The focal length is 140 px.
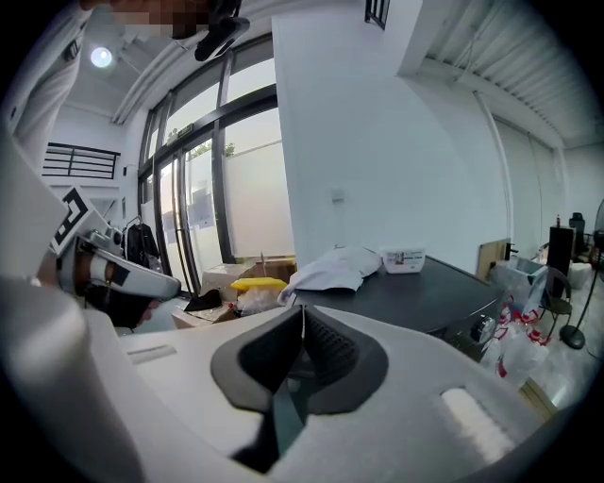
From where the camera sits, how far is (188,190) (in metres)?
1.65

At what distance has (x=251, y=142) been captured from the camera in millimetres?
1392

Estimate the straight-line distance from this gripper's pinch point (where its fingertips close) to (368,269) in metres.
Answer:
0.41

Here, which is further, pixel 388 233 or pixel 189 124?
pixel 189 124

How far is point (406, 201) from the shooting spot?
87.5 centimetres

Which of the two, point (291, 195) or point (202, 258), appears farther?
point (202, 258)

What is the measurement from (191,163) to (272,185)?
1.38 m

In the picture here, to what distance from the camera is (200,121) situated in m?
1.39

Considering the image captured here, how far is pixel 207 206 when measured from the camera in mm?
1592

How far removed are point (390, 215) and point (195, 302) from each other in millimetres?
1687

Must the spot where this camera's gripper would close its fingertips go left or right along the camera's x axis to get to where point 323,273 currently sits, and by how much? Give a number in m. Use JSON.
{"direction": "right", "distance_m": 0.074}

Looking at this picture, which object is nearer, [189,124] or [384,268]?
[384,268]

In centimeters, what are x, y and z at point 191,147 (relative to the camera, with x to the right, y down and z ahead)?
(-157.1, -131.5, 155.4)

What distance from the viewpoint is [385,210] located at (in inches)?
36.26

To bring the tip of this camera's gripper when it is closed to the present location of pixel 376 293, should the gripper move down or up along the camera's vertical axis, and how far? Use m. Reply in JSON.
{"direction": "down", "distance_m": 0.095}

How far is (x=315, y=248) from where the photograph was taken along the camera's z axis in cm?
107.6

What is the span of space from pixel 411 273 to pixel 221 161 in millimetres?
1990

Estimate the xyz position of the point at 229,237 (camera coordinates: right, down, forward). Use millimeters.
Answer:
(-835, -21, 1597)

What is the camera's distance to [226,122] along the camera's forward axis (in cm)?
139.5

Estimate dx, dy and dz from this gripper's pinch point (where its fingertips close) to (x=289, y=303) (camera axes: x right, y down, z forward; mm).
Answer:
(-24, 123, 266)

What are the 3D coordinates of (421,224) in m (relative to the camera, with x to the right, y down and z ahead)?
(0.886, -0.103, 0.868)

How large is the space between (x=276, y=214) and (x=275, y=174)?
407 mm

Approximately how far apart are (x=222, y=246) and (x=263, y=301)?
1055 mm

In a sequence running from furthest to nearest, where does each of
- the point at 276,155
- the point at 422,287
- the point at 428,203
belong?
1. the point at 276,155
2. the point at 428,203
3. the point at 422,287

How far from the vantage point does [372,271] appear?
0.45 m

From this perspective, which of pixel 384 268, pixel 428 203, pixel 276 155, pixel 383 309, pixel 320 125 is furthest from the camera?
pixel 276 155

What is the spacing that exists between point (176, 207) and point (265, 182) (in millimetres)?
1533
